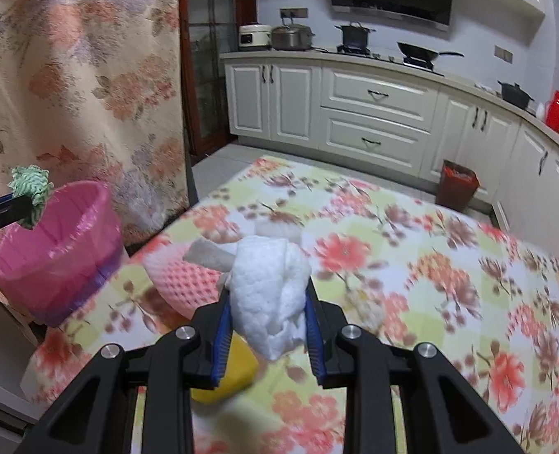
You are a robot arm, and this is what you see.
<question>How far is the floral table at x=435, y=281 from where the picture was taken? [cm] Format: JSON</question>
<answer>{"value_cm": 29}</answer>
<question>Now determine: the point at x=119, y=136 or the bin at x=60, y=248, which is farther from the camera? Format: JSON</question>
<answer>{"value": "point at x=119, y=136"}</answer>
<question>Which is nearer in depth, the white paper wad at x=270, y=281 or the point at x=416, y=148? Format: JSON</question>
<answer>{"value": "white paper wad at x=270, y=281"}</answer>
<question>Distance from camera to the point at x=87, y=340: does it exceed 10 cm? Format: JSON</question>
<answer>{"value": true}</answer>
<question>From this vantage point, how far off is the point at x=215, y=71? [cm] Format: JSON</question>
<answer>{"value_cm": 181}</answer>
